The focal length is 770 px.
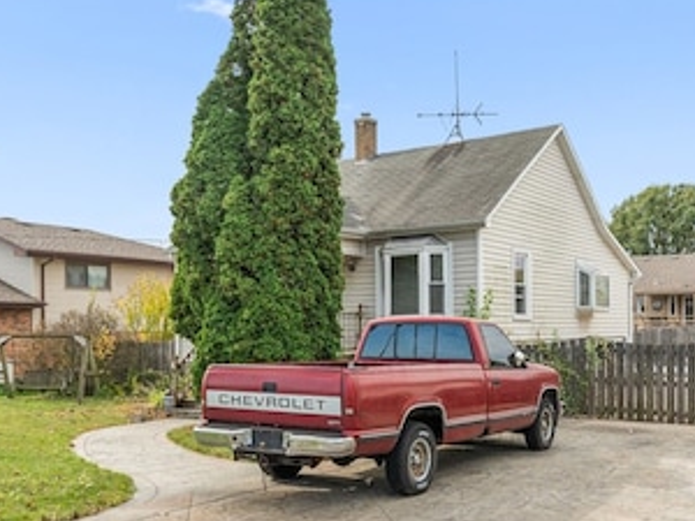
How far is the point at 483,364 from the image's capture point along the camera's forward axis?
9.18m

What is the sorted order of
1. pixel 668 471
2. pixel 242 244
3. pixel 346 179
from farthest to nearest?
pixel 346 179
pixel 242 244
pixel 668 471

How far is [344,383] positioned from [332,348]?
294 inches

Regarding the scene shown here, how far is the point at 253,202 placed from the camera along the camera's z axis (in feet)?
46.1

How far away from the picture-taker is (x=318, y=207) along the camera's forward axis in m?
14.5

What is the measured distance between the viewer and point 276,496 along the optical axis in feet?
26.8

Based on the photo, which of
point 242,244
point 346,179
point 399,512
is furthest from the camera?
point 346,179

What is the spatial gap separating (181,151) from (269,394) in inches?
359

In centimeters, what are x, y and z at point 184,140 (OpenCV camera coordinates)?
(-324, -238, 1570)

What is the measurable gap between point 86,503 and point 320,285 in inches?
284

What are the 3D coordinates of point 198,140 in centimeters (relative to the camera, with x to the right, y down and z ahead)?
(-284, -228, 1505)

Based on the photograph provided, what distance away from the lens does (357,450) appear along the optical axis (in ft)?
23.6

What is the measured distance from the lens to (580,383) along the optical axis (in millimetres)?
14502

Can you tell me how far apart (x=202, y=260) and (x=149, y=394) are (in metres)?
6.57

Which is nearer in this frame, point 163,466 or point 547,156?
point 163,466

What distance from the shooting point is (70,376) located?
20034mm

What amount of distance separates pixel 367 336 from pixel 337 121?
19.6 ft

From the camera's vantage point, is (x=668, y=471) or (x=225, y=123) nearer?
(x=668, y=471)

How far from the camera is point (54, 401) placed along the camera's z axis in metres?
18.6

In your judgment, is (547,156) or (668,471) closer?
(668,471)

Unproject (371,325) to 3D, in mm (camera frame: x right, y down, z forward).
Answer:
(331, 871, 10214)

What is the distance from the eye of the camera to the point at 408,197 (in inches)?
795

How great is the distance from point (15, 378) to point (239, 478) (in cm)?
1465
